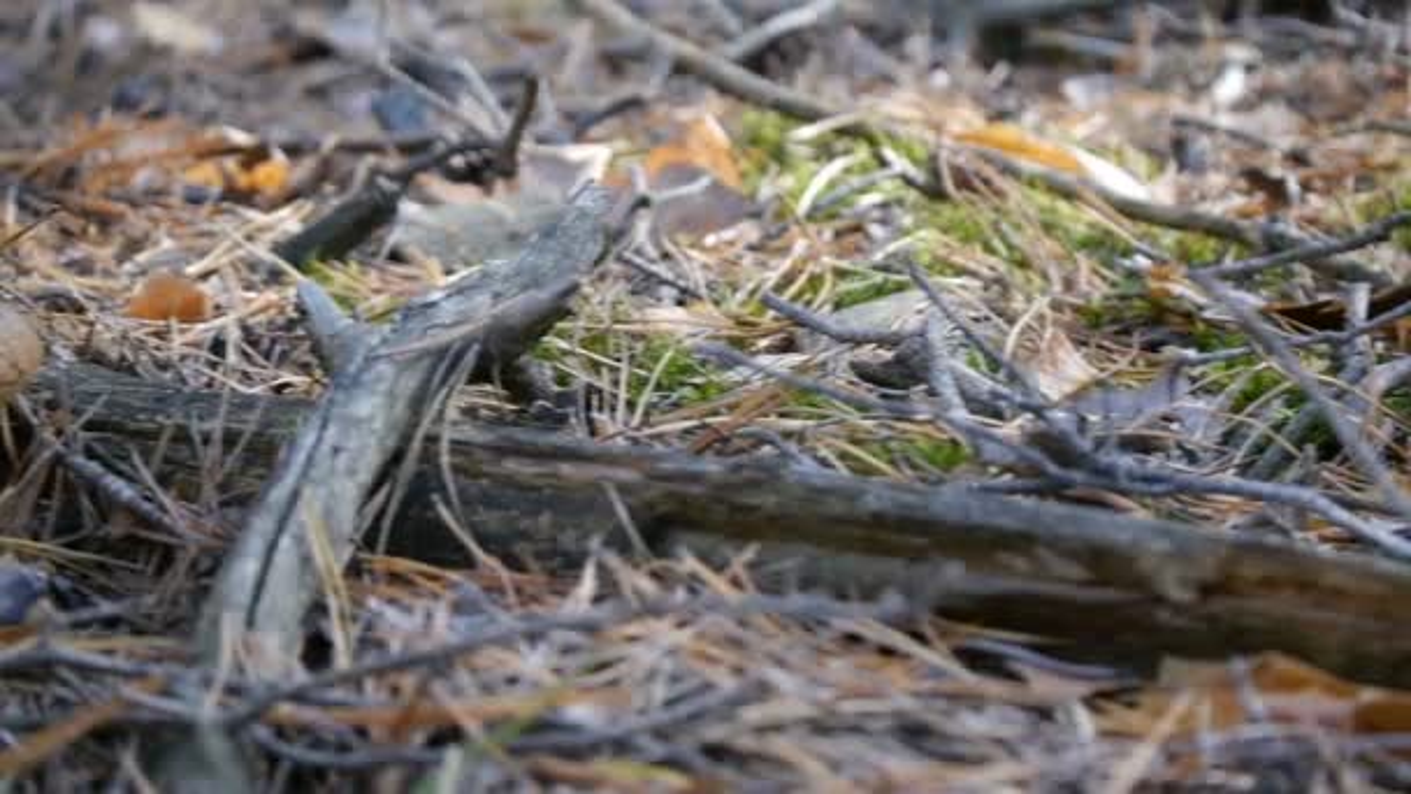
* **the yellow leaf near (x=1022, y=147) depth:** 98.3 centimetres
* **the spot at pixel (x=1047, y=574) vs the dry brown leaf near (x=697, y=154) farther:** The dry brown leaf near (x=697, y=154)
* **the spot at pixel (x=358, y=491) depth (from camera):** 67.6 centimetres
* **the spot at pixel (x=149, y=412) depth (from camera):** 72.6 centimetres
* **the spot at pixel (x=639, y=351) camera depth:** 79.9 centimetres
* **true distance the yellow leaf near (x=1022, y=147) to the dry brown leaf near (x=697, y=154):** 13.6 centimetres
